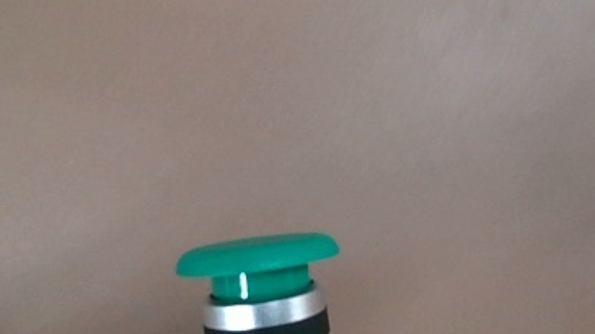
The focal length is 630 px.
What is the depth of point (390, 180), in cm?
37.9
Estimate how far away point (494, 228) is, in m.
0.377
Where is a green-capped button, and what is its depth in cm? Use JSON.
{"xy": [260, 268], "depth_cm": 14.4}
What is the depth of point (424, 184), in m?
0.378
